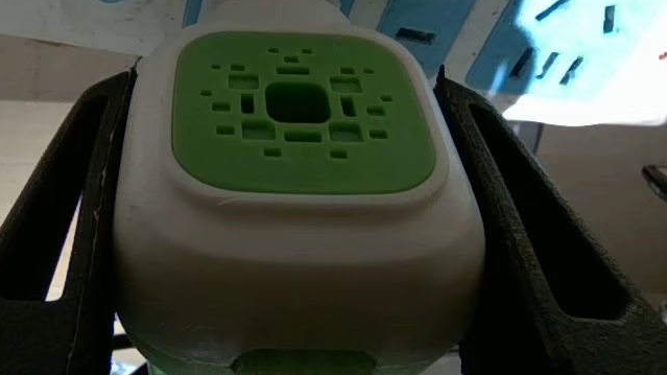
Prompt: What's farther from the viewpoint: the spot at column 523, row 227 or the spot at column 411, row 25?
Response: The spot at column 411, row 25

Prompt: From where this photo was taken, how far away is the spot at column 271, row 238?
Response: 7.7 centimetres

Prompt: Camera-to-spot at column 249, row 79 range?
Response: 9.0 centimetres

Prompt: Is the spot at column 260, row 189 at less than 5 centimetres from the camera? Reply YES or NO.
Response: NO

Prompt: Work out how far the spot at column 86, row 359 is from the spot at column 444, row 260.
Response: 4.2 centimetres

